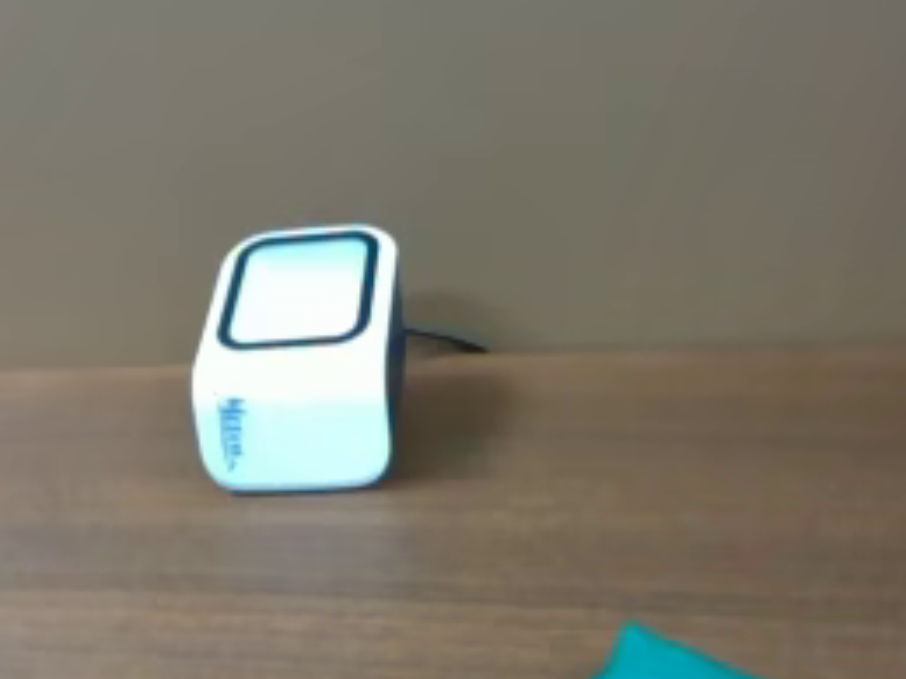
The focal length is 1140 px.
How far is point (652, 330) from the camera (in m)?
0.60
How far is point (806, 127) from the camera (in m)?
0.54
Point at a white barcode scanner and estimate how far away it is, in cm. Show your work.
Location: (299, 362)
Opposite edges: (197, 358), (400, 358)
Span in the image = 400 - 197 = 203 px
Real span ≈ 9.3 cm
Depth = focal length · real span / span in the image = 1140 · 9.3 / 203 = 52.2 cm
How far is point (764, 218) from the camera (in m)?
0.56
